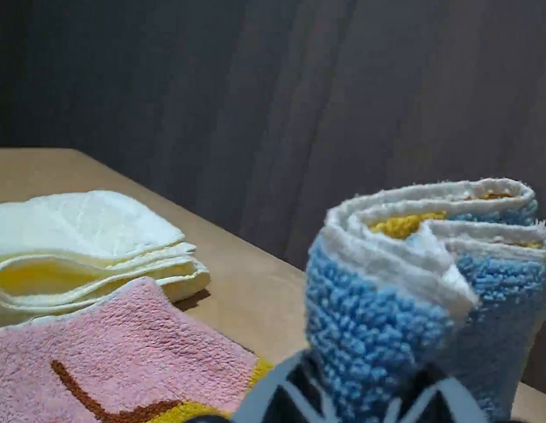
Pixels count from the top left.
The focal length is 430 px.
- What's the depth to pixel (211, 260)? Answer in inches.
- 18.2 inches
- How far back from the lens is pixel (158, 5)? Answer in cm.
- 143.2 centimeters
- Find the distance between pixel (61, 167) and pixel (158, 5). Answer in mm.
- 1005 millimeters
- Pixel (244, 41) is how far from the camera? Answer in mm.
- 1211 millimeters
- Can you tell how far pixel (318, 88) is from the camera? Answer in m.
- 1.073 meters
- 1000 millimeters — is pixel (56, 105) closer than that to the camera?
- No
